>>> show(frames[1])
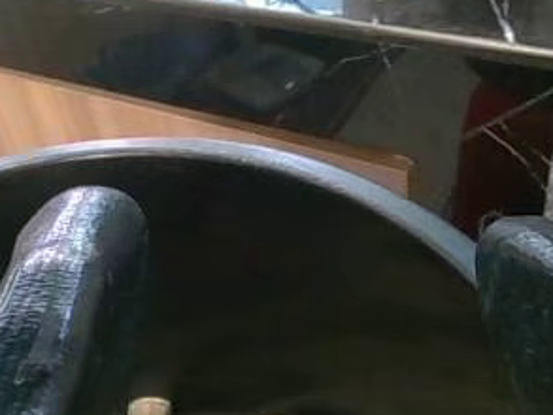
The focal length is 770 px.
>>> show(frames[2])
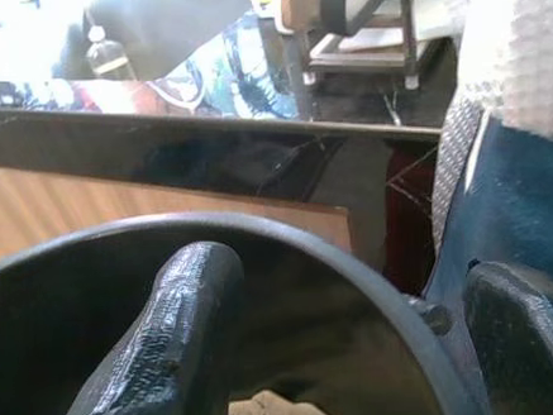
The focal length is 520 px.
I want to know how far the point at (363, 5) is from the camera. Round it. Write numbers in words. forty centimetres
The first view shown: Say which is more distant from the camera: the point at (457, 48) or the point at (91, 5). the point at (91, 5)
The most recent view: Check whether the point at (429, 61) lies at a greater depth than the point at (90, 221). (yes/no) no
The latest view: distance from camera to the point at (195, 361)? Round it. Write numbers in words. seven centimetres
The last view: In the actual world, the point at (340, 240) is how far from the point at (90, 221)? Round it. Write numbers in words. forty-two centimetres
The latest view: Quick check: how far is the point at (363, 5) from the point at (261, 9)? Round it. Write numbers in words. thirty-five centimetres
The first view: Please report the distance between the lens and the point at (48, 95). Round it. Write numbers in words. seventy centimetres
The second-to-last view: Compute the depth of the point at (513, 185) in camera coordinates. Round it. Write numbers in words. forty-six centimetres
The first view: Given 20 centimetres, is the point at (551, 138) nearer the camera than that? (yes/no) no
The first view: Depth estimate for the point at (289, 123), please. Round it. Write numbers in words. fifty-four centimetres
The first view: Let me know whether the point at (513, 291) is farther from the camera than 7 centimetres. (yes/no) yes
